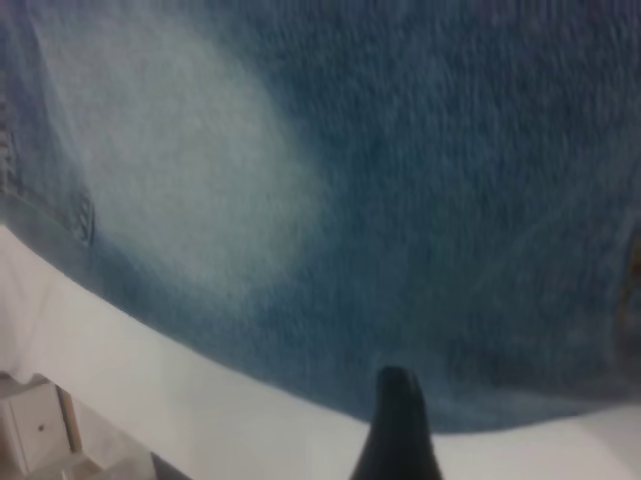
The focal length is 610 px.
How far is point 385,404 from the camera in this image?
10.8cm

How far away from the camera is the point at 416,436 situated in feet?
0.32

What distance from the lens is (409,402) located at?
0.11 meters

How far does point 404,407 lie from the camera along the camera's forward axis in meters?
0.11
